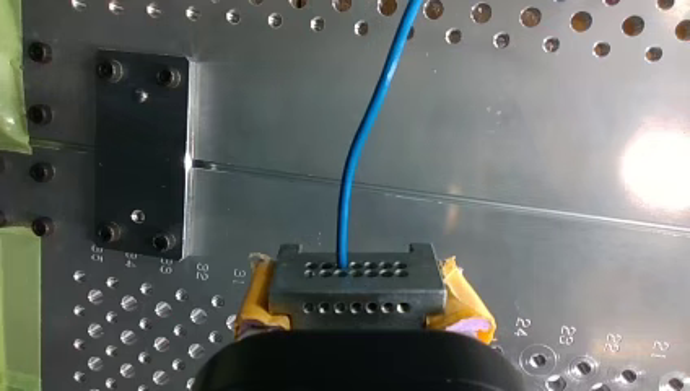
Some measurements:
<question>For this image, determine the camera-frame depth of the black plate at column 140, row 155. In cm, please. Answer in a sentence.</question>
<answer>The estimated depth of the black plate at column 140, row 155 from the camera is 24.3 cm.</answer>
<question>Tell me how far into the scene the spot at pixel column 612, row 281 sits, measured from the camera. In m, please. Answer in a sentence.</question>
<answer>The camera sees the spot at pixel column 612, row 281 at a depth of 0.218 m.</answer>
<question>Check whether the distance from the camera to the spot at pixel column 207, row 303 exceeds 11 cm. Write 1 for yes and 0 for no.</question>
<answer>1</answer>
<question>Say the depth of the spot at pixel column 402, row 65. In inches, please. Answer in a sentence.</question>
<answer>In this image, the depth of the spot at pixel column 402, row 65 is roughly 8.5 in.</answer>
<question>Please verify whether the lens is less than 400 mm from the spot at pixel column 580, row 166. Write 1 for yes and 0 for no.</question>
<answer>1</answer>
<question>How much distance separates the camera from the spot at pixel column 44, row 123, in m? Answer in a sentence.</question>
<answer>The camera is separated from the spot at pixel column 44, row 123 by 0.252 m.</answer>
